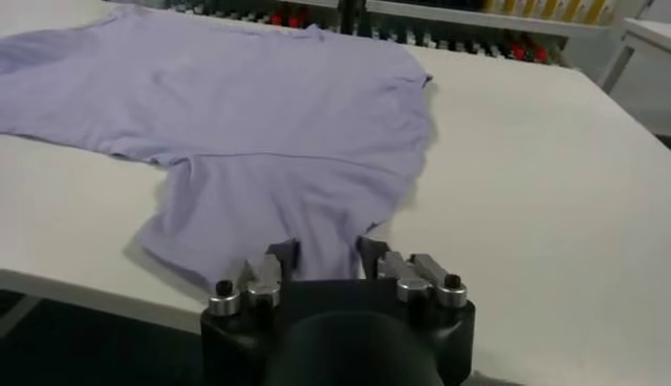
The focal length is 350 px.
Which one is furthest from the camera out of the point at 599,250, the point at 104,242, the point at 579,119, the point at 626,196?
the point at 579,119

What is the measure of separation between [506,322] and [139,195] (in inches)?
10.19

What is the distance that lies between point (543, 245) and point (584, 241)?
0.035m

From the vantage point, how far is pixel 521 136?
1.185ft

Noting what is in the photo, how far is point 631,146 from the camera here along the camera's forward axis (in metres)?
0.369

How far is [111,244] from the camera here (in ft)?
0.715

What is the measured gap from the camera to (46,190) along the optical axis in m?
0.247

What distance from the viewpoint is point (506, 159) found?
1.073 ft

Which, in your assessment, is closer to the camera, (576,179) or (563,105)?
(576,179)

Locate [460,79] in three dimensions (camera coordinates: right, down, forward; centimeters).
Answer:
(15.9, -15.4, 45.5)

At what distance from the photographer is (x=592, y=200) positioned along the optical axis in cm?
29.3

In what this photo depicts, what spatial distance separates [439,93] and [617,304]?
0.923ft

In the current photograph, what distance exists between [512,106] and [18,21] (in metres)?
0.665

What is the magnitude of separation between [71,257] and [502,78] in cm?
50.7

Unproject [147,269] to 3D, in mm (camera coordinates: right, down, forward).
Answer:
(-115, 43, 208)

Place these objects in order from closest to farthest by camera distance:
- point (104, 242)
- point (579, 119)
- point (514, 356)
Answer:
point (514, 356), point (104, 242), point (579, 119)

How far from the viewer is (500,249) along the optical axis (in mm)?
246

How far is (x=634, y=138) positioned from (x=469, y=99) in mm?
183

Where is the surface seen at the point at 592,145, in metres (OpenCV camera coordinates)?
(0.267, -0.054, 0.363)

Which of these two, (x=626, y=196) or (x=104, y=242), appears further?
(x=626, y=196)

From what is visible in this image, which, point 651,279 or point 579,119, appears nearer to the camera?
point 651,279

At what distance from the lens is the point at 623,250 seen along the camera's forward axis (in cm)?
25.4

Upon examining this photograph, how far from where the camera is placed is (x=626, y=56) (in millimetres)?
1120
